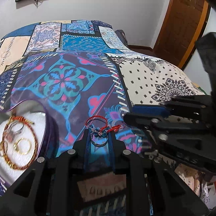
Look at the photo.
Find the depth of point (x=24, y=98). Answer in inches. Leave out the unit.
5
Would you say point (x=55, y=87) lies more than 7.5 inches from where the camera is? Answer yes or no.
No.
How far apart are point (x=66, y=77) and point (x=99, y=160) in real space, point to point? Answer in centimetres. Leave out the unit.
13
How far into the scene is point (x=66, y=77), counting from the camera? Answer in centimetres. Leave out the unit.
15
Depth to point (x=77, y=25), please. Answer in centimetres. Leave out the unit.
44
